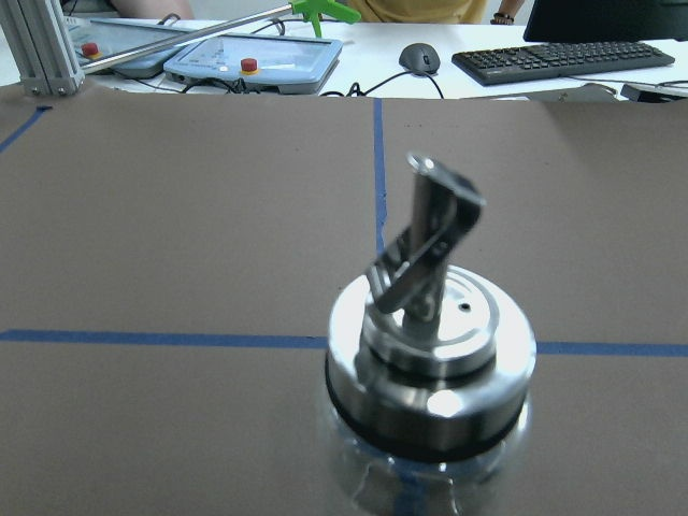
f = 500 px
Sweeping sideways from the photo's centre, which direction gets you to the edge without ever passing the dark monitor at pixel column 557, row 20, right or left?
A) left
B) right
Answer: A
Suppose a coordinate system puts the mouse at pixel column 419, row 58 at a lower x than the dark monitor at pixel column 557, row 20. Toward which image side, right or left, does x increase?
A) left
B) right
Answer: B
